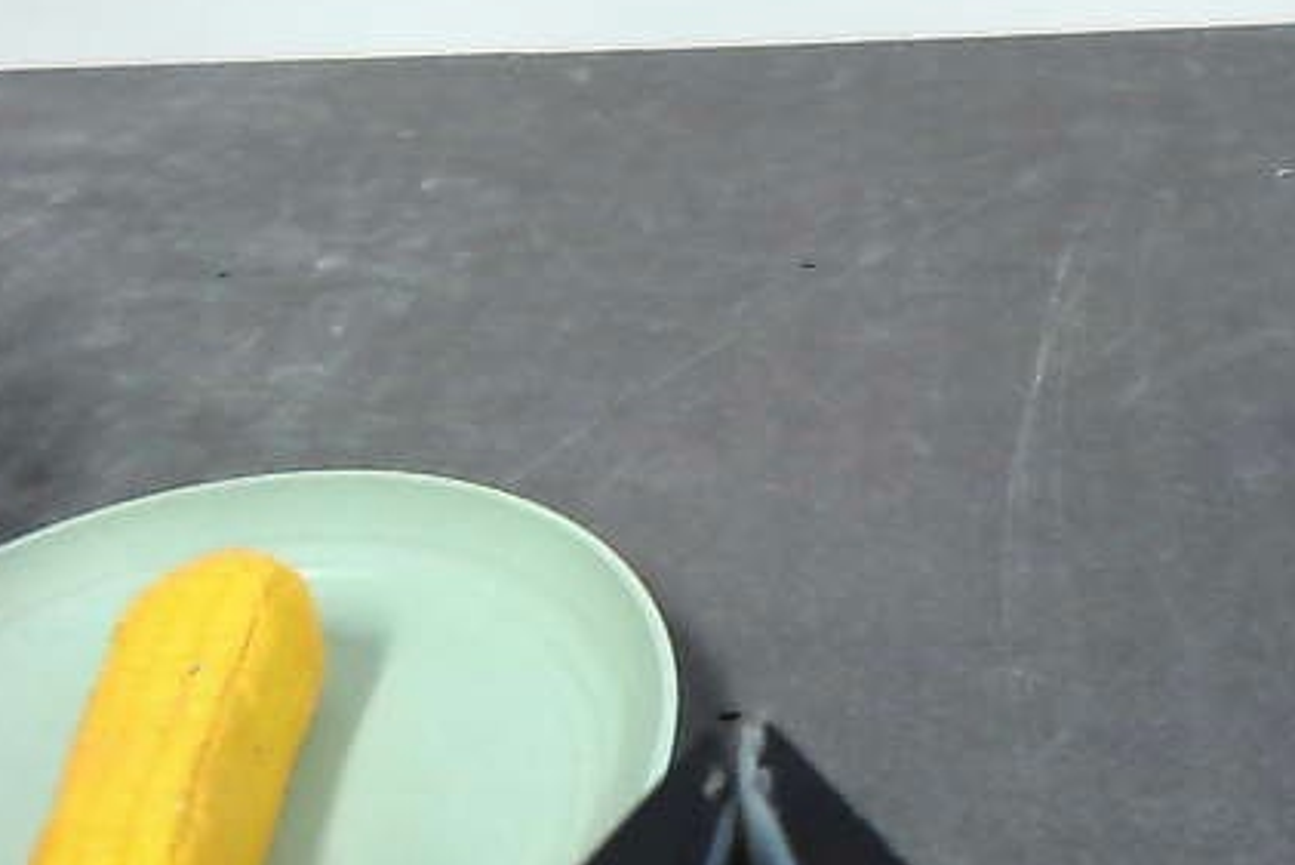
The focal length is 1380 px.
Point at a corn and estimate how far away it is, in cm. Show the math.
Location: (164, 792)
Edges: (60, 780), (270, 842)
Apparent size = √((270 − 60)² + (842 − 780)²) = 219 px
Physical size ≈ 3.9 cm
Depth = focal length × physical size / apparent size = 1380 × 3.9 / 219 = 24.6 cm
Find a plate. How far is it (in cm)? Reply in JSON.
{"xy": [506, 654], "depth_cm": 32.7}
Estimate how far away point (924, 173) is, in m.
0.582
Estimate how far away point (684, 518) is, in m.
0.382
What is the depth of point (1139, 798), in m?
0.286
